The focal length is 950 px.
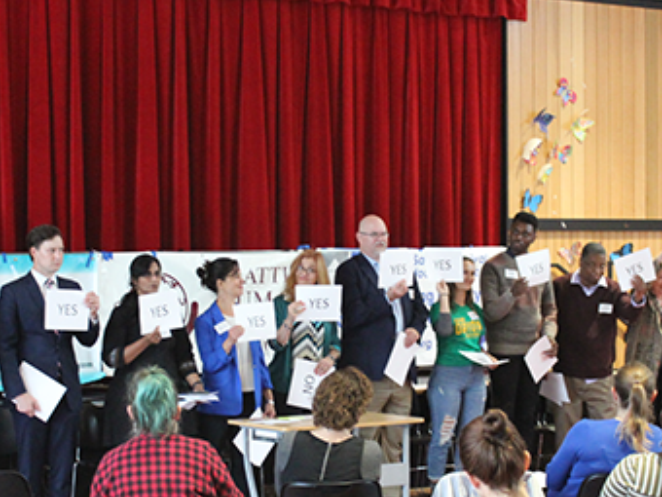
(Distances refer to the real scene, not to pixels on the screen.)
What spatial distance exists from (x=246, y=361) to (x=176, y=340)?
1.99 feet

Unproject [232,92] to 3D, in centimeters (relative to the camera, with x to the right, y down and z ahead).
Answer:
(-77, -121, 739)

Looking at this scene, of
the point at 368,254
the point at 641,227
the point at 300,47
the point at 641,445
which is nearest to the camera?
the point at 641,445

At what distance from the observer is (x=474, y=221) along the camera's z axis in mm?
8290

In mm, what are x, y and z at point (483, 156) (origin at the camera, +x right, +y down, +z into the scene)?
(1334, -798, 8402)

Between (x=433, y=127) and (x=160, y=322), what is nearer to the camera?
(x=160, y=322)

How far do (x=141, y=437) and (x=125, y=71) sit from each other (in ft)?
14.2

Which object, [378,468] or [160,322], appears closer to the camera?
[378,468]

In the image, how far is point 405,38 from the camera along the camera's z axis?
26.7ft

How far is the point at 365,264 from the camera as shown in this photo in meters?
6.06

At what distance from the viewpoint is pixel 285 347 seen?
5.84 m

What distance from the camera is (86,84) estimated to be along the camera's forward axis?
6869 mm

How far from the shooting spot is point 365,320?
5950 mm

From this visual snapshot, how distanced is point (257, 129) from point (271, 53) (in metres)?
0.63

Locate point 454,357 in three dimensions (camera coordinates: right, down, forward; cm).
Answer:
(80, 71, 616)

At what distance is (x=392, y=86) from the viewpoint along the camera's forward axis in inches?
318

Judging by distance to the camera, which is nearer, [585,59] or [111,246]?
[111,246]

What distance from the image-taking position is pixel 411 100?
8050 millimetres

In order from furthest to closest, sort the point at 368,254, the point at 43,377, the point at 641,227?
the point at 641,227
the point at 368,254
the point at 43,377

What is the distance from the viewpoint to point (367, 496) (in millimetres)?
3686

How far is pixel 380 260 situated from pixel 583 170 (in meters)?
3.62

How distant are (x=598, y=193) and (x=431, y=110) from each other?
1894 millimetres

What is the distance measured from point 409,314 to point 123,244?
7.46 feet
